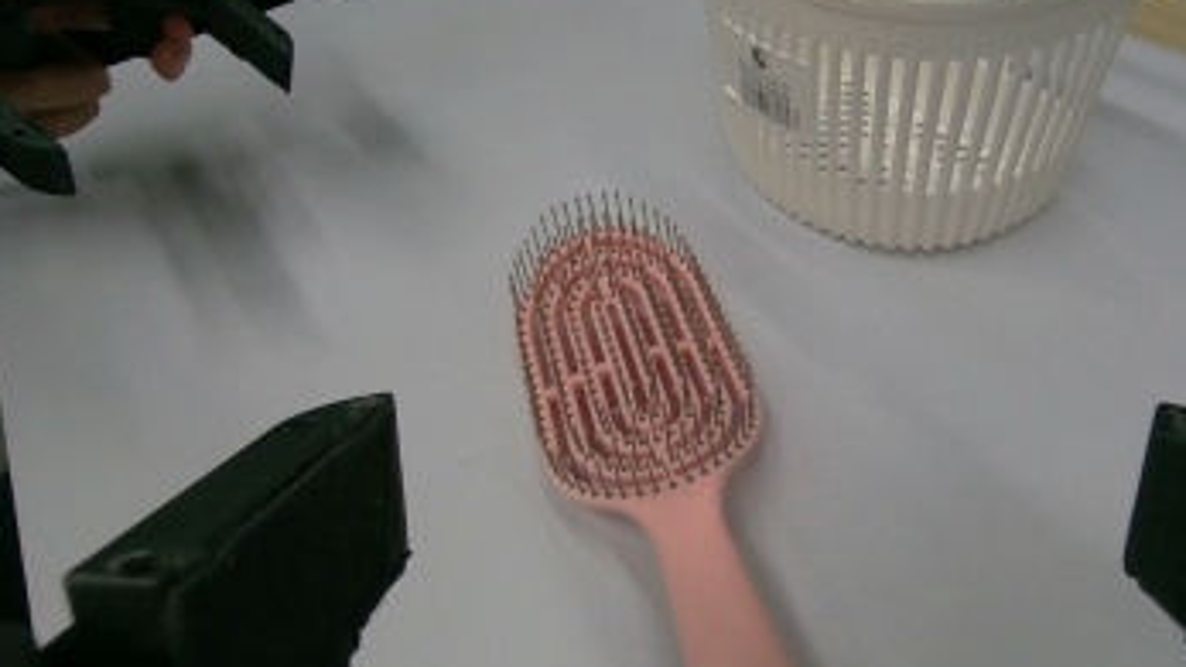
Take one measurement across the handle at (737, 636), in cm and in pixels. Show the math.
True size ~ 2.2 cm
Edge pixels: (683, 658), (769, 623)
Size in the image = sqrt((769 - 683)**2 + (658 - 623)**2) = 93 px
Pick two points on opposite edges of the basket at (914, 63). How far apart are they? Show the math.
True size ~ 12.9 cm
Edge pixels: (722, 100), (1092, 100)
Size in the image = 1092 - 722 = 370 px
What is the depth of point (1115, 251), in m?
0.274
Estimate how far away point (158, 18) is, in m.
0.308
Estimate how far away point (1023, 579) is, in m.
0.201
